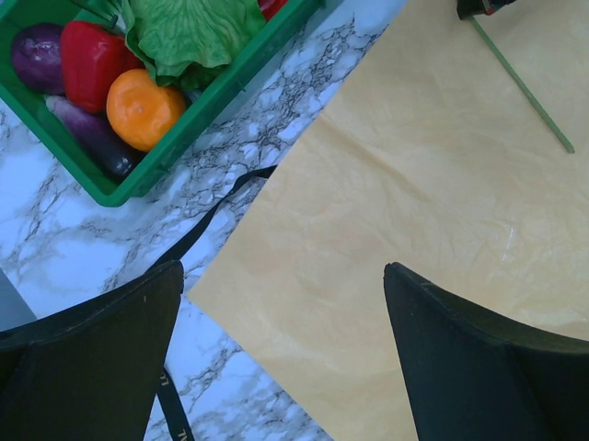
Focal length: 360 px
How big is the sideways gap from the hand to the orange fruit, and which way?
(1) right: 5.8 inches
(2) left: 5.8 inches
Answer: (2) left: 5.8 inches
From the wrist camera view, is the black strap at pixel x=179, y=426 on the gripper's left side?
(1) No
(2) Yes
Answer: (2) Yes
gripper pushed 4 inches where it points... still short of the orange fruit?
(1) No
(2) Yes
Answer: (2) Yes
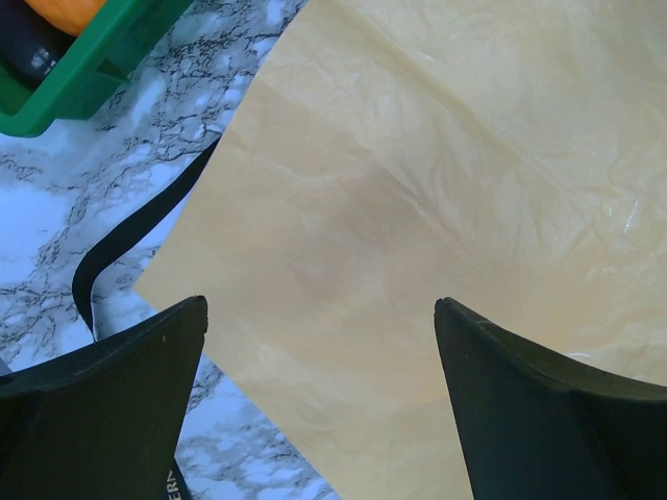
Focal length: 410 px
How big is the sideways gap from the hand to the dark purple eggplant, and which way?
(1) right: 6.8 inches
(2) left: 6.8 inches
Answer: (2) left: 6.8 inches
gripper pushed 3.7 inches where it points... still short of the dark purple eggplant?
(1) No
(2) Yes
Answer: (2) Yes
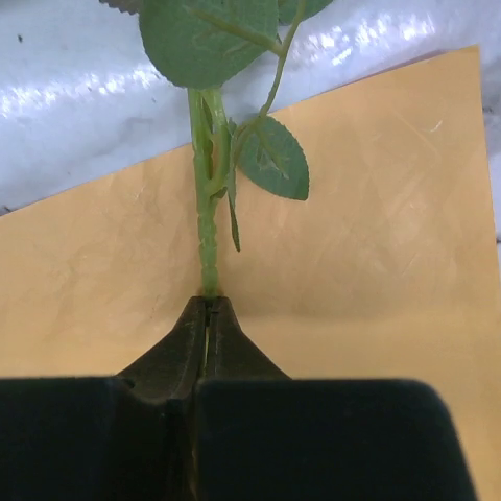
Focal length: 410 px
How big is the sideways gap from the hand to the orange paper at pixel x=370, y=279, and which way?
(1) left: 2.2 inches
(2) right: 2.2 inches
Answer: (2) right: 2.2 inches
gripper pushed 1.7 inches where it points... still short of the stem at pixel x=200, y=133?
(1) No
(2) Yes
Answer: (1) No
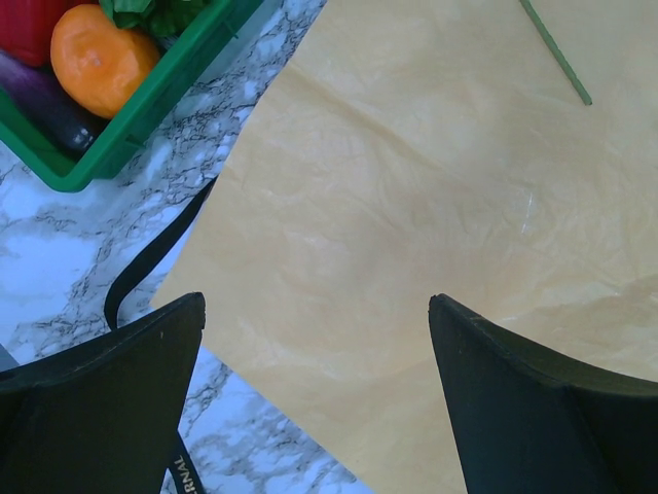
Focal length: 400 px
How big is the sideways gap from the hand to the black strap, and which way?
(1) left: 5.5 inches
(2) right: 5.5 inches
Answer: (1) left: 5.5 inches
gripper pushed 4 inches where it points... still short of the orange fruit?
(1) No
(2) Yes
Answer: (2) Yes
